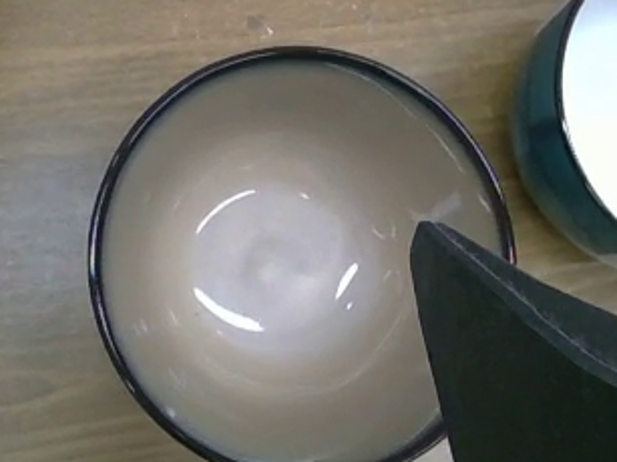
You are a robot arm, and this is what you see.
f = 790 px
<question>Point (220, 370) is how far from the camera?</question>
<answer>around 27.7 cm</answer>
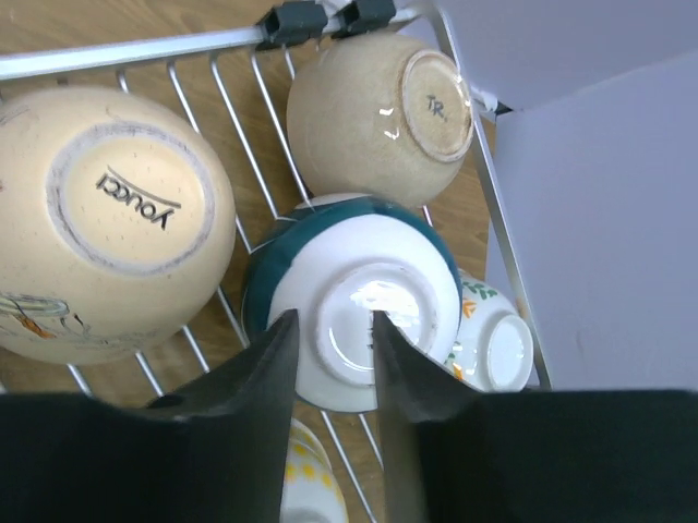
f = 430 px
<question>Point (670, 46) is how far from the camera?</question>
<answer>around 36.4 cm</answer>
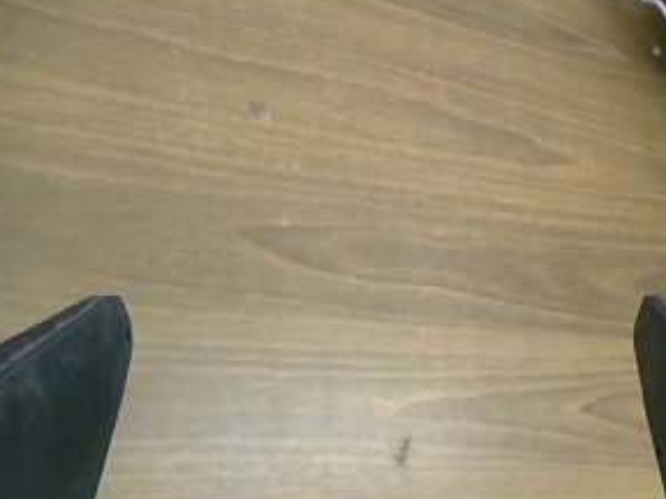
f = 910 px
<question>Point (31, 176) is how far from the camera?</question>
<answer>around 33.1 cm</answer>
